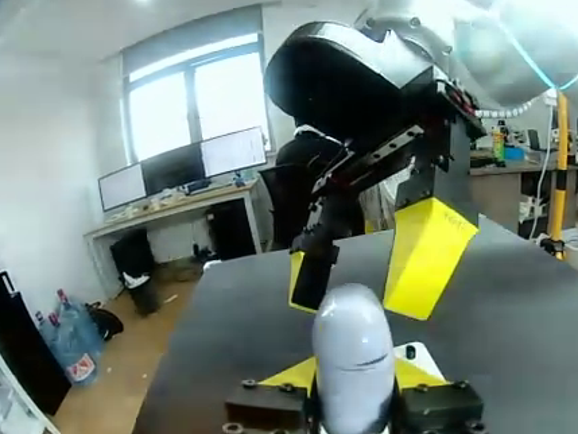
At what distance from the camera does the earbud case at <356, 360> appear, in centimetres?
7.2 centimetres
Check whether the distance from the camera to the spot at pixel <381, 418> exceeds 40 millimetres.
yes
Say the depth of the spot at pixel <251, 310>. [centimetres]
42.6 centimetres
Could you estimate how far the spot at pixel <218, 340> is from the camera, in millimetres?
366 millimetres
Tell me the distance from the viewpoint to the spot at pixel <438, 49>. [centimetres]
16.9 centimetres
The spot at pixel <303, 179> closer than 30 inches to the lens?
no
